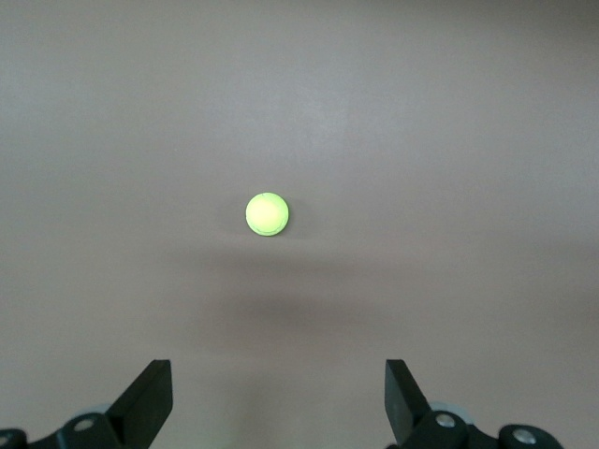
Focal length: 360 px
the yellow-green tennis ball at (267,210), width
=> 64mm.
Depth to the yellow-green tennis ball at (267,210), please.
=> 551mm.
